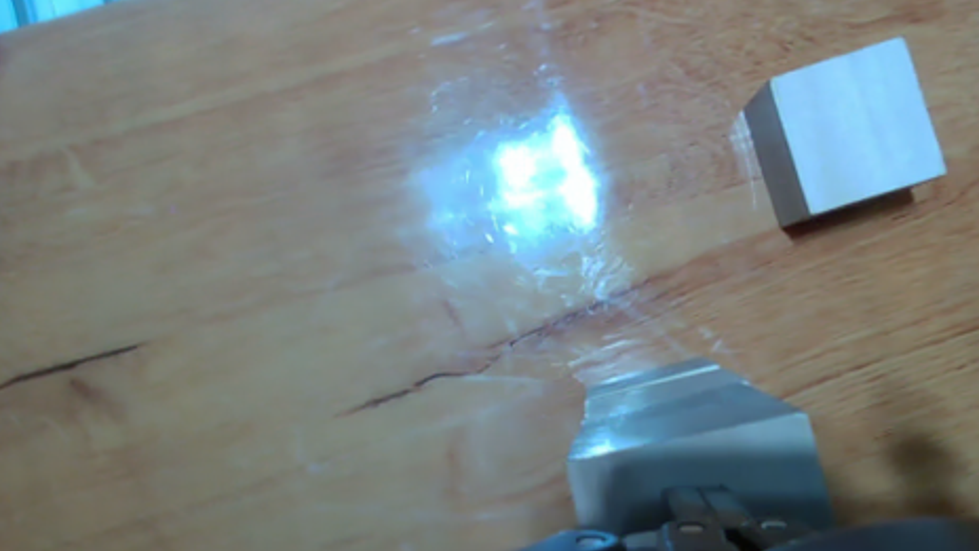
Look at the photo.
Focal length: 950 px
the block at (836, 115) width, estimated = 2.9 inches.
